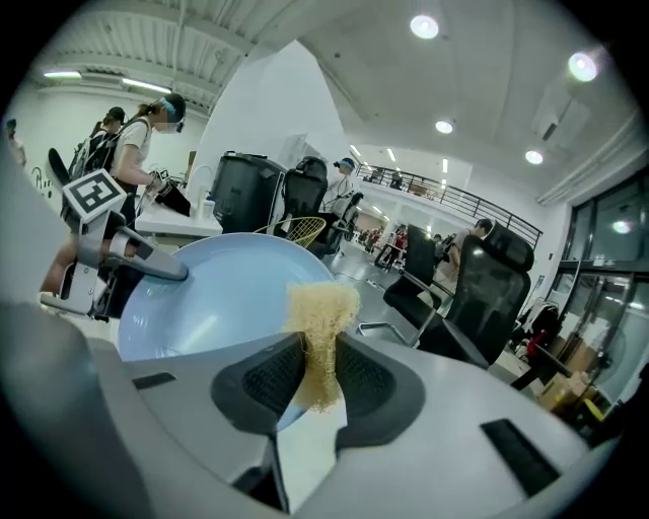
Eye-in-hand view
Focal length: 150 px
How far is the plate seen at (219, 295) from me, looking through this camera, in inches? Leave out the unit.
7.0

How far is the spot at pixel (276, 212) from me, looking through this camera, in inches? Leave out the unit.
59.6

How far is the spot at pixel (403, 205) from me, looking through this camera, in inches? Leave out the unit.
187.5

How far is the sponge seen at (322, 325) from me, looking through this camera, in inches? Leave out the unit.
3.9

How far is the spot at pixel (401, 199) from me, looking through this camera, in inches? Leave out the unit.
188.3

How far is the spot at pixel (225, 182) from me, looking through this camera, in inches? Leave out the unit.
46.2

